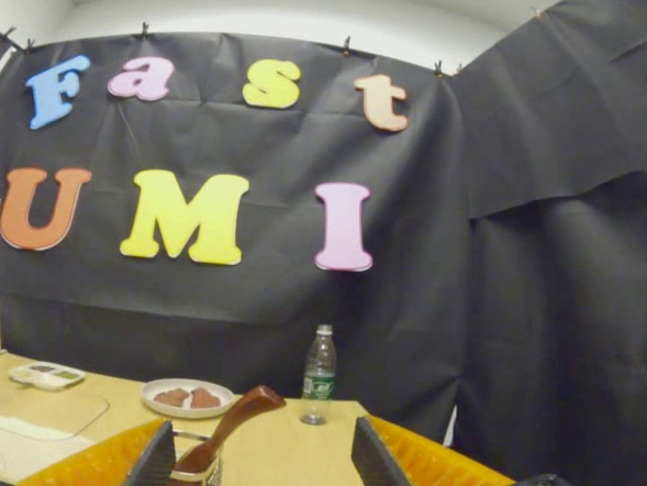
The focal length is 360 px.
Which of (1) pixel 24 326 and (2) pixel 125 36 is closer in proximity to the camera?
(1) pixel 24 326

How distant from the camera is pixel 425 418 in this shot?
0.977 metres

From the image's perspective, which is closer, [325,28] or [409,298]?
[409,298]

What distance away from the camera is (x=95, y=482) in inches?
2.58

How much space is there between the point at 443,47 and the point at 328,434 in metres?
1.888

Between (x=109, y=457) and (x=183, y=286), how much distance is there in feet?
2.848

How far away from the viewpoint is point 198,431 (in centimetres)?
50.2

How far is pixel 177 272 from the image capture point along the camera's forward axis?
89.9 centimetres

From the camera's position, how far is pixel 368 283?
101.9 cm

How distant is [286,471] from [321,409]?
9.11 inches

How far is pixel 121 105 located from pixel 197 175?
1.393 feet

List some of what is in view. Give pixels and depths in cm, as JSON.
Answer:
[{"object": "wooden spoon", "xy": [229, 420], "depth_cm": 29.6}, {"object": "bottle", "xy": [314, 389], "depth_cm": 64.5}]

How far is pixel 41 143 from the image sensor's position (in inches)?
32.52

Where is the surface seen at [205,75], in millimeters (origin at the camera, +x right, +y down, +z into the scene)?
(-373, -682, 1048)

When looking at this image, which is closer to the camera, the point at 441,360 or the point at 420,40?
the point at 441,360

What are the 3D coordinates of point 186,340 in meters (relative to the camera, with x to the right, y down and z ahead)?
(-0.369, 0.297, 0.861)

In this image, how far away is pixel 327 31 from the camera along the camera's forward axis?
1.280m

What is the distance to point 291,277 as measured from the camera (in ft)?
3.174
